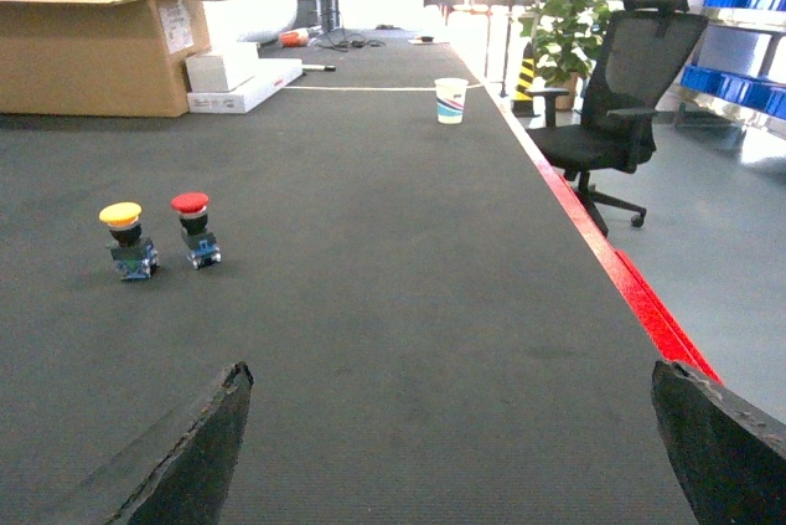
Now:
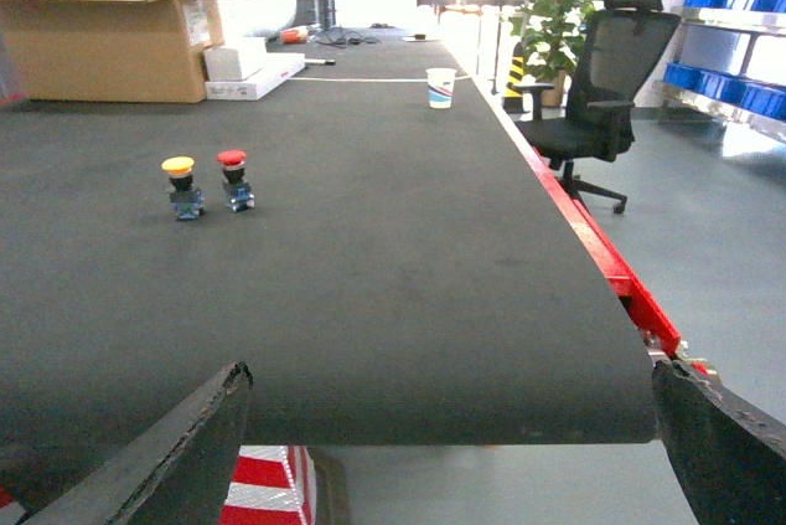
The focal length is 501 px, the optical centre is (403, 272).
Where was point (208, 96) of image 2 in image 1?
[191, 109]
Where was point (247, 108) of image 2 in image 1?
[233, 123]
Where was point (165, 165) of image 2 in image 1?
[104, 215]
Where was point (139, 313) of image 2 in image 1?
[38, 442]
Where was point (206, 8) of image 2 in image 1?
[189, 10]
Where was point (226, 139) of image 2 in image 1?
[202, 164]
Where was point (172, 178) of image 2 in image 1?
[114, 230]
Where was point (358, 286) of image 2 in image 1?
[344, 392]
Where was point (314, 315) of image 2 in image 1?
[280, 447]
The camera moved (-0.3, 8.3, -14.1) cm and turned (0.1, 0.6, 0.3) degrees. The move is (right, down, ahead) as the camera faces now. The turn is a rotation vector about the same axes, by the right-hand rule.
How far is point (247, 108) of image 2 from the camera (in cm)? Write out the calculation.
Match in image 1: (233, 123)
Lens distortion: small
With the camera's turn undone = (233, 123) rotated by (-0.1, -0.6, -0.3) degrees = (226, 124)
Disparity in x = 226 − 247 = -21 px
Pixels from centre = 226 − 403 = -177 px
Depth = (focal length × move right − pixels from centre × move ahead) ÷ disparity = (501 × (-0.3) − (-177) × (-14.1)) ÷ (-21) = (-150.3 − 2495.7) ÷ (-21) = -2646 ÷ (-21) = 126.0 cm
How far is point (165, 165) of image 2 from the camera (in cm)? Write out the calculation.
Match in image 1: (104, 215)
Lens distortion: small
With the camera's turn undone = (104, 215) rotated by (-0.1, -0.6, -0.3) degrees = (97, 217)
Disparity in x = 97 − 165 = -68 px
Pixels from centre = 97 − 403 = -306 px
Depth = (focal length × move right − pixels from centre × move ahead) ÷ disparity = (501 × (-0.3) − (-306) × (-14.1)) ÷ (-68) = (-150.3 − 4314.6) ÷ (-68) = -4464.9 ÷ (-68) = 65.7 cm
